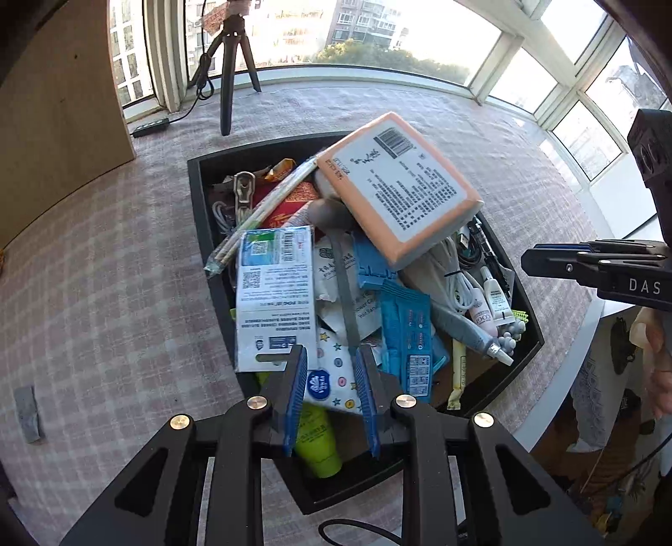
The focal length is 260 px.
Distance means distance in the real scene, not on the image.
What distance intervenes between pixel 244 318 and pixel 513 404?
1.175ft

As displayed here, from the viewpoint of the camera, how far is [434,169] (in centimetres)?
16.9

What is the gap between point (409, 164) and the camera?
0.174 meters

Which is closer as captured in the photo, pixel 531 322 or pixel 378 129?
pixel 378 129

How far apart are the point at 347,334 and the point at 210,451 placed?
5.16 inches

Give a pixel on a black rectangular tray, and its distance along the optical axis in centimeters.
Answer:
[197,201], 21.5 centimeters

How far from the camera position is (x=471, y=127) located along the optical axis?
49.4 cm

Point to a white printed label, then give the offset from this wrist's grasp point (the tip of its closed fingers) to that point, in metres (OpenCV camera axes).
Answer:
[402, 189], offset (0.051, -0.102, 0.044)

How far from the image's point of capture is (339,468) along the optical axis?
171 millimetres

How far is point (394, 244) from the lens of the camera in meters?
0.174

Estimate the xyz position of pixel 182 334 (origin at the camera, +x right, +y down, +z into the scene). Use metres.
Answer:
(-0.153, 0.053, 0.230)

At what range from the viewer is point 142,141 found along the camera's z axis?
0.286 m

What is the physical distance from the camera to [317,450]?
6.52 inches

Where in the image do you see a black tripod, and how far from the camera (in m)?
[229,71], 0.240 m

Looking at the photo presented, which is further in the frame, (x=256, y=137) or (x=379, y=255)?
(x=256, y=137)

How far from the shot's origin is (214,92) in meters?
0.336

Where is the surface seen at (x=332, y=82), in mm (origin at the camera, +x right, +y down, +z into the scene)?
(1, -420, 426)

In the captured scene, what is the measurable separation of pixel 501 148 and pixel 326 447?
73.5 cm

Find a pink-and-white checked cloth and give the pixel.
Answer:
[105, 294]

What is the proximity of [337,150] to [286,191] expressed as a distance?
0.061 metres

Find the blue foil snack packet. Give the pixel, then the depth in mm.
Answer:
(405, 331), 192 mm

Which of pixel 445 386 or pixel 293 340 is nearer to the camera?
pixel 293 340
